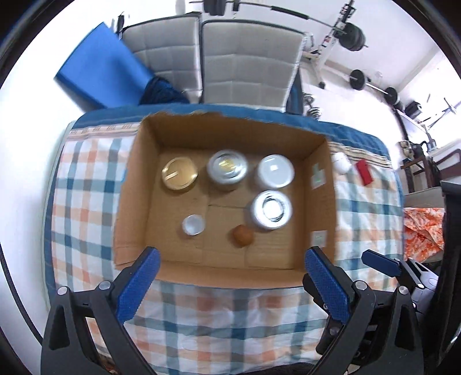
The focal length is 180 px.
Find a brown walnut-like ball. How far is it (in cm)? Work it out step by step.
Location: (243, 235)
Edge pixels: (236, 226), (249, 245)
Size in the image = sqrt((249 - 236)^2 + (245 - 226)^2) = 23 px
True size: about 4.2 cm
Depth = focal length * true size / size in the image = 180 * 4.2 / 23 = 32.9 cm
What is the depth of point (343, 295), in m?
0.060
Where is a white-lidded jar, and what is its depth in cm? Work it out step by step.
Location: (276, 170)
Edge pixels: (274, 154), (276, 189)
Size in the image = sqrt((276 - 274)^2 + (189 - 154)^2) = 35 px
True size: about 6.6 cm
Depth = focal length * true size / size in the image = 180 * 6.6 / 35 = 33.9 cm
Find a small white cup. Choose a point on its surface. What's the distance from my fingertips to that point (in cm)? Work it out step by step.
Where the fingertips would meet: pixel (230, 241), depth: about 13.1 cm
Small white cup: pixel (193, 225), depth: about 28.4 cm
Forward = object depth - fingertip depth = 28.4 - 13.1 = 15.3 cm
Right of the fingertips: about -6.1 cm
Down from the fingertips: about 1.4 cm
Distance = sqrt(forward^2 + right^2 + down^2) = sqrt(15.3^2 + (-6.1)^2 + 1.4^2) = 16.5 cm
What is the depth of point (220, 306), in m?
0.295
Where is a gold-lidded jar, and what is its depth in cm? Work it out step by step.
Location: (180, 174)
Edge pixels: (164, 184), (194, 164)
Size in the image = sqrt((194 - 164)^2 + (184 - 164)^2) = 36 px
True size: about 6.7 cm
Depth = focal length * true size / size in the image = 180 * 6.7 / 36 = 33.5 cm
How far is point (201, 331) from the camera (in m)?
0.277
